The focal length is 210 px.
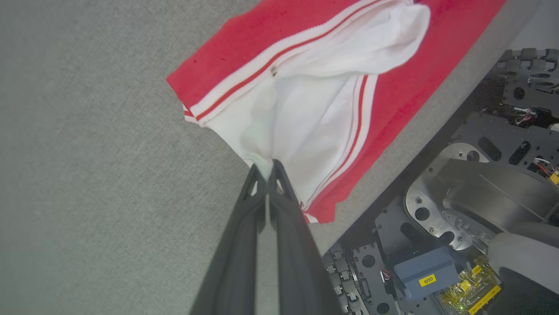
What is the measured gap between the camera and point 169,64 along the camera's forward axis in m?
0.19

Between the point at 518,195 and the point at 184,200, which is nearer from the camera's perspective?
the point at 184,200

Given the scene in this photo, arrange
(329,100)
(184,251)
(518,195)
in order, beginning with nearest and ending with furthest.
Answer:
(329,100) → (184,251) → (518,195)

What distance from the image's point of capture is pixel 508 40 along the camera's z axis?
20.4 centimetres

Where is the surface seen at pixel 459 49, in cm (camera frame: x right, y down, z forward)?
(17.5, -10.0, 19.9)

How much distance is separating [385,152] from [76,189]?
0.31 m

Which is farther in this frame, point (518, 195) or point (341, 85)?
point (518, 195)

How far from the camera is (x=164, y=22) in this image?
0.18m

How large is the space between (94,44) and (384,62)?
26.2cm

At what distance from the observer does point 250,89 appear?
0.18m

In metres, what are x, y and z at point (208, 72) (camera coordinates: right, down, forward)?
(-0.062, -0.069, 0.185)

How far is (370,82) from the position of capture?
0.19 meters

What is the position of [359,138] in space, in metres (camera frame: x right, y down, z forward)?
(0.071, -0.012, 0.190)

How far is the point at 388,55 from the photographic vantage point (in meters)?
0.18

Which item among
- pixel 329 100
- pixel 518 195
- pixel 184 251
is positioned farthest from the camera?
pixel 518 195

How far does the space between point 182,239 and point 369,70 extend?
231 mm

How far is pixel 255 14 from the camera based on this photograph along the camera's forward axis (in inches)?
7.16

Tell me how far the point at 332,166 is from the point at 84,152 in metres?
0.23

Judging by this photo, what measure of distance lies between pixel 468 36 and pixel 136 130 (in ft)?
1.08

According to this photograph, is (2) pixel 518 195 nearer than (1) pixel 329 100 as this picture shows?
No

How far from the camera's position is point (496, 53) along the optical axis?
0.20m

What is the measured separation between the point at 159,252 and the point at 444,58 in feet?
1.09

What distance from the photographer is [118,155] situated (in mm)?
193
